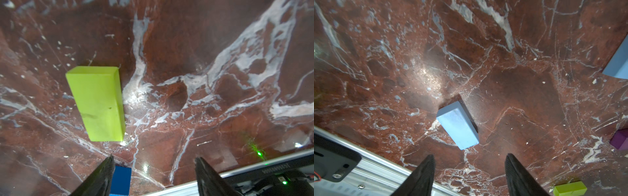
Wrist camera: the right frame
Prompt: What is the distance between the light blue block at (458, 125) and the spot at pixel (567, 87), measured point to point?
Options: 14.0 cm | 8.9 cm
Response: 14.0 cm

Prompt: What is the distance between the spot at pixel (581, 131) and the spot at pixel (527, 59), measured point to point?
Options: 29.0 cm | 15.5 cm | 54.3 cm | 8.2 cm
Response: 15.5 cm

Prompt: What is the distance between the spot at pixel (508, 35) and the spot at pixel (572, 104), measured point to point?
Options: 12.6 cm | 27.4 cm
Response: 12.6 cm

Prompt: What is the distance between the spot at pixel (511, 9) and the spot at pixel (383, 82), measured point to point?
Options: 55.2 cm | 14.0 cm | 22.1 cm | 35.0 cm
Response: 14.0 cm

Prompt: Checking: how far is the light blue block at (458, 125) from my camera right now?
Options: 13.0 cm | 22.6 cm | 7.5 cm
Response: 13.0 cm

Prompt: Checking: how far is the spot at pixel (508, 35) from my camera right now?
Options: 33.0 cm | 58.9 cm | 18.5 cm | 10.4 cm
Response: 10.4 cm

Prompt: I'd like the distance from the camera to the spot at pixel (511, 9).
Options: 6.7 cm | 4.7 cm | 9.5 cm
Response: 9.5 cm

